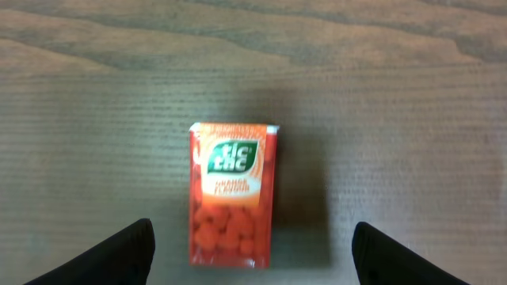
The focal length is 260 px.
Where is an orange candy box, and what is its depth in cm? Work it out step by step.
Location: (232, 194)
Edges: (229, 266), (234, 124)
Size in pixels = sqrt((234 - 229)**2 + (266 - 124)**2) = 142 px
Actual size ~ 6.4 cm
Depth = focal length * actual size / size in pixels = 260 * 6.4 / 142 = 11.7 cm
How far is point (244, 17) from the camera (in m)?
0.121
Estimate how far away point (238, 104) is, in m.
0.122
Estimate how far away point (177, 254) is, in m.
0.125
